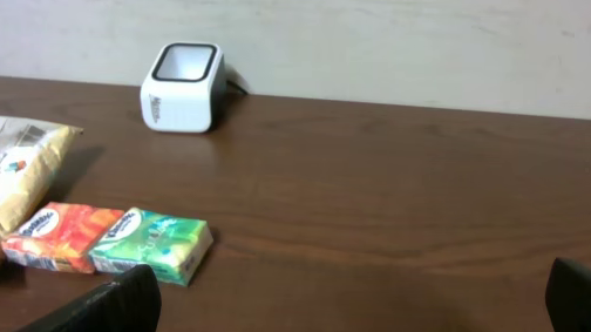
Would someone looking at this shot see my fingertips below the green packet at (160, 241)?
Yes
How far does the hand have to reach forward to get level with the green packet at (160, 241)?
6.4 in
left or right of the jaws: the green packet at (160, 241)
Left
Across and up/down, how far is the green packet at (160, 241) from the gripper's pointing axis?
Left: 5.6 in, then down: 4.1 in
